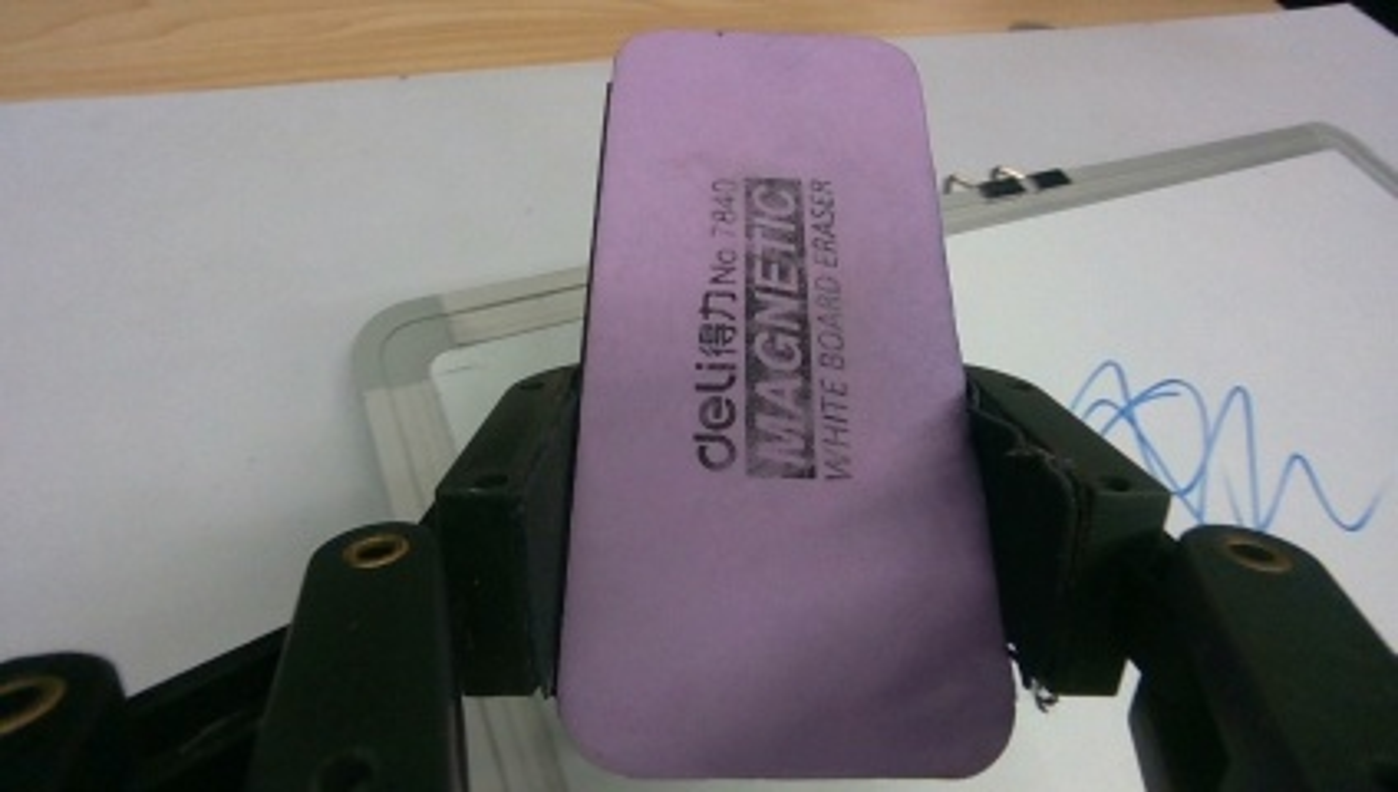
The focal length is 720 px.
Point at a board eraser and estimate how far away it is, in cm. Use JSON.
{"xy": [783, 641], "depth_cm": 7.3}
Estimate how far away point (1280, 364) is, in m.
0.247
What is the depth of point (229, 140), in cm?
22.1
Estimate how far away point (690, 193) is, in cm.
9.2
